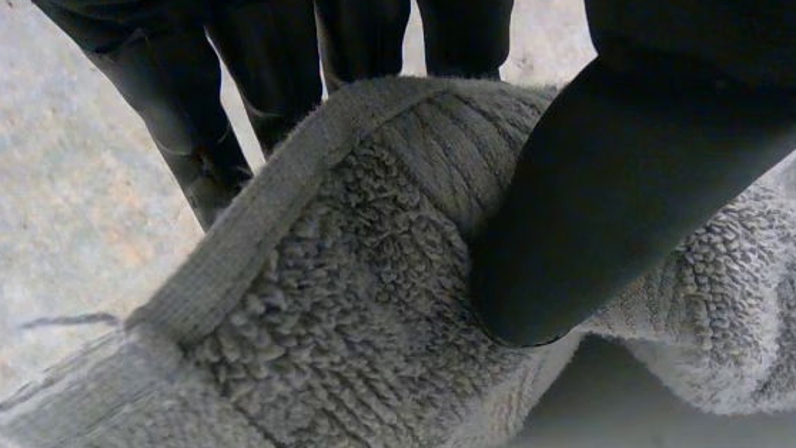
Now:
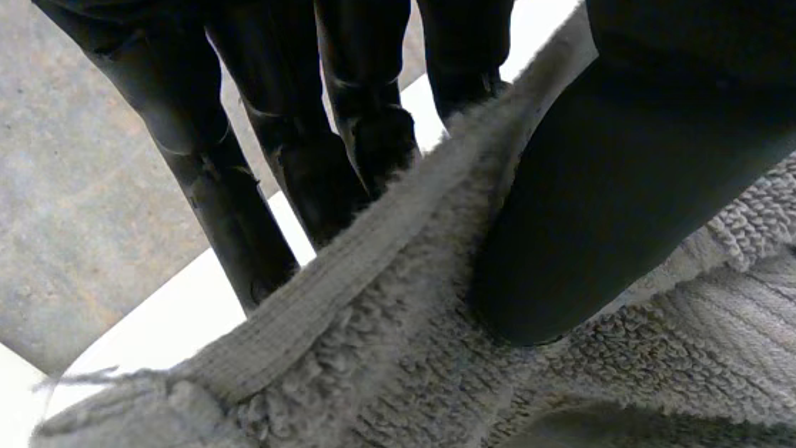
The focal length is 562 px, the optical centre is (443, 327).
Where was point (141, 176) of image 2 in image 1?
[135, 304]
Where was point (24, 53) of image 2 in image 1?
[35, 193]
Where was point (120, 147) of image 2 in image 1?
[117, 277]
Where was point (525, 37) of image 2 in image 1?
hidden
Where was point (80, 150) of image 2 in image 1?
[77, 280]
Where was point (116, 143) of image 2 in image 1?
[113, 273]
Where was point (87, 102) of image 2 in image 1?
[89, 235]
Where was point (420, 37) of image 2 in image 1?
hidden
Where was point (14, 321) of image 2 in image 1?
out of view
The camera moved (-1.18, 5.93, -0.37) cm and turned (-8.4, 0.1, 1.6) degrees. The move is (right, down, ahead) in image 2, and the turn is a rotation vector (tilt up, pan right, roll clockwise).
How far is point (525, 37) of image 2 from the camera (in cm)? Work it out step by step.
Same point in image 1: hidden, so can't triangulate
Estimated depth ≈ 57.8 cm
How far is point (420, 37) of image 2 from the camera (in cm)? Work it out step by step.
Same point in image 1: hidden, so can't triangulate
Estimated depth ≈ 67.0 cm
